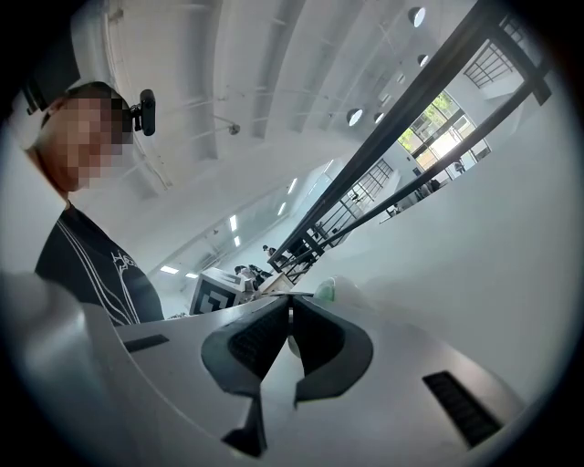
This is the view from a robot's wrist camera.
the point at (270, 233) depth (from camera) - 22.0 feet
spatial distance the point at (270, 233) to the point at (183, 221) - 14.6 feet
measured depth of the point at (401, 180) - 19.1 feet
